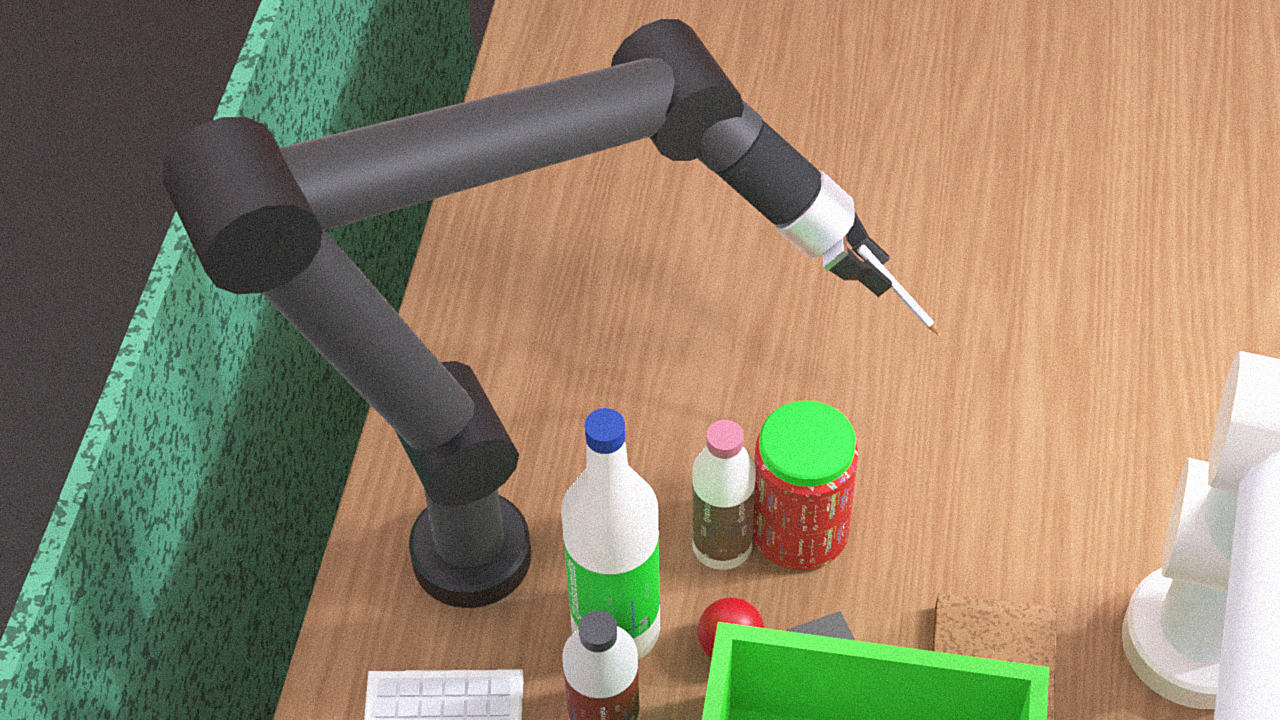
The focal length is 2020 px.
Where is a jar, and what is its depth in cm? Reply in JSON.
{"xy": [804, 485], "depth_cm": 166.3}
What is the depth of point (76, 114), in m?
3.401
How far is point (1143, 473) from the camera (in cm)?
182.4
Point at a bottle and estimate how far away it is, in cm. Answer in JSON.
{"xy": [723, 498], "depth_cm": 168.1}
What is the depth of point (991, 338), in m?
1.919
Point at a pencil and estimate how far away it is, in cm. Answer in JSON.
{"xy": [899, 290], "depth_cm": 175.4}
